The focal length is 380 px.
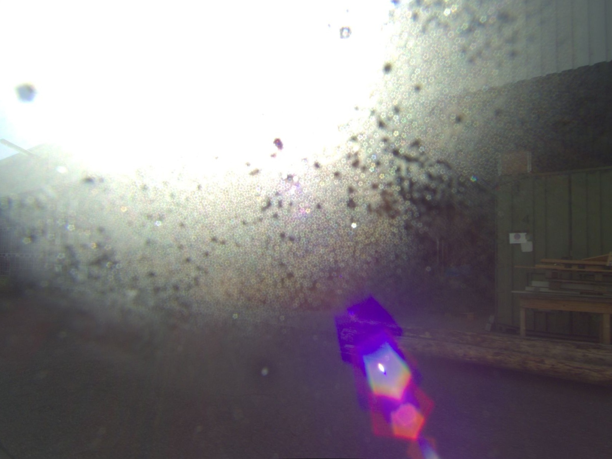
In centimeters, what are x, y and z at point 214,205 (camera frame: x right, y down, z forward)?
(-618, -152, 2561)

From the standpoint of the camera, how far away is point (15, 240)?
57.4ft

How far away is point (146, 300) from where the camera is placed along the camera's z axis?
11.4m

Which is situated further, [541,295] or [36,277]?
[36,277]

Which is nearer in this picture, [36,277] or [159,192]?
[36,277]

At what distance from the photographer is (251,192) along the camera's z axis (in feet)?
68.0

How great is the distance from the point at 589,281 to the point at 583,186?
1763 mm

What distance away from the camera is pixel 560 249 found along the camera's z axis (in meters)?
6.47

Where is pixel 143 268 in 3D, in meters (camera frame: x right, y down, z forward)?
(-6.30, 1.45, 14.81)

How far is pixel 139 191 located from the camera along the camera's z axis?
22062 mm

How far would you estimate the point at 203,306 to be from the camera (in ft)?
33.1

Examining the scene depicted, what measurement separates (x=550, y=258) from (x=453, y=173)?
894cm

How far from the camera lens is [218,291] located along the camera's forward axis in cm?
1016

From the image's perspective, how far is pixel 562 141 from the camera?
1112cm

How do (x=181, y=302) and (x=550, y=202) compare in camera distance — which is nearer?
(x=550, y=202)

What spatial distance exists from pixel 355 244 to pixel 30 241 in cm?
1538

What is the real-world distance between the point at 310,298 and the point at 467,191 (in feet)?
37.3

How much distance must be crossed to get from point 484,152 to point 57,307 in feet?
44.2

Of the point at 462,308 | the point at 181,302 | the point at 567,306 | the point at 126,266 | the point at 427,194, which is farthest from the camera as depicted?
the point at 427,194

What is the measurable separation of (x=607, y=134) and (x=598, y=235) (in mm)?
6189

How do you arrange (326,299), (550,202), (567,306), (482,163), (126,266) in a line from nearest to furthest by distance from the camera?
(567,306), (550,202), (326,299), (482,163), (126,266)

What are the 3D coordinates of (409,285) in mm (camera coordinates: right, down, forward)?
(2805, 1455, 10009)

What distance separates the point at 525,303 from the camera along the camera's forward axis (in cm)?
549
